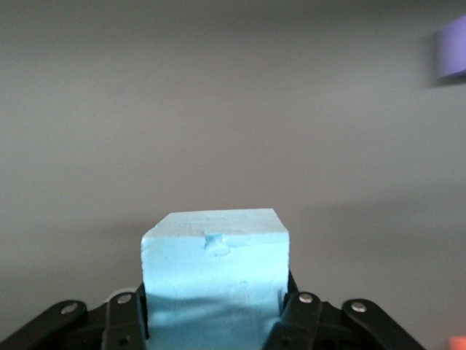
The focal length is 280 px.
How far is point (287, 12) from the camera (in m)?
0.35
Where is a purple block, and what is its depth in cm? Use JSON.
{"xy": [452, 38], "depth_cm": 33.7}
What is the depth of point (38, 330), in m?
0.10
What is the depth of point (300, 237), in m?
0.38
